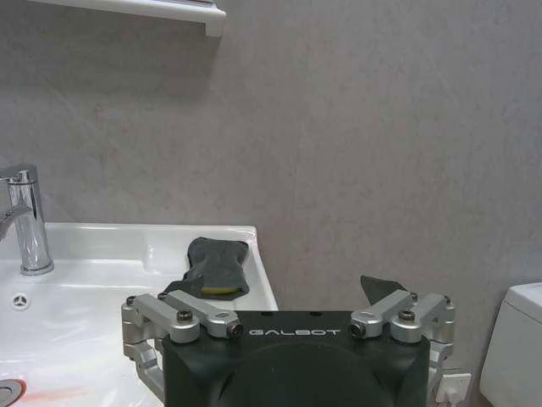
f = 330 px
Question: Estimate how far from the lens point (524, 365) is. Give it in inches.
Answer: About 30.2 in.

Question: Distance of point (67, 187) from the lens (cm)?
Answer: That's 61.1 cm.

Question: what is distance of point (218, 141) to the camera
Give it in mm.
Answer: Somewhere near 633 mm.

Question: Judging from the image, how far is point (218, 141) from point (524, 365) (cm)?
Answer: Just about 86.5 cm.

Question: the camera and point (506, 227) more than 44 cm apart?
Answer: yes

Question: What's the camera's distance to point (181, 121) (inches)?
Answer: About 24.1 in from the camera.

